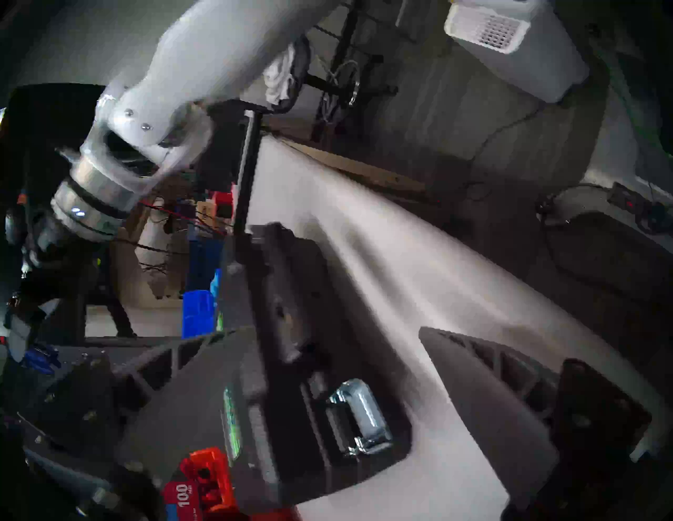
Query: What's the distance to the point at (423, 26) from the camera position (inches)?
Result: 51.7 in.
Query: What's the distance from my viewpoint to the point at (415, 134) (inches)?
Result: 53.7 in.
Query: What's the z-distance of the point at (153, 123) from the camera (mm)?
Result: 191 mm.
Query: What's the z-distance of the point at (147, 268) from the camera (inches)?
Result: 45.2 in.
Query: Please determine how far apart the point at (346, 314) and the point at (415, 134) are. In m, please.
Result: 1.407 m.
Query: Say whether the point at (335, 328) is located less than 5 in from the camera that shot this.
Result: No.
